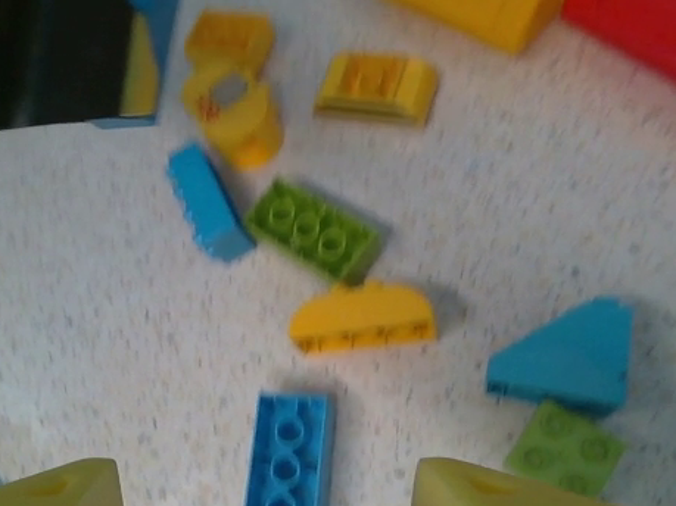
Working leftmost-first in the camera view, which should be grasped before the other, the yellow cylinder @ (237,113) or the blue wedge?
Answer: the yellow cylinder
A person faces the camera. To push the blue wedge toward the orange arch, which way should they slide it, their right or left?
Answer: right
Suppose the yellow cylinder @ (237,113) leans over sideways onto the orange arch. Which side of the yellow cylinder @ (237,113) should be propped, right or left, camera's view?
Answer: right
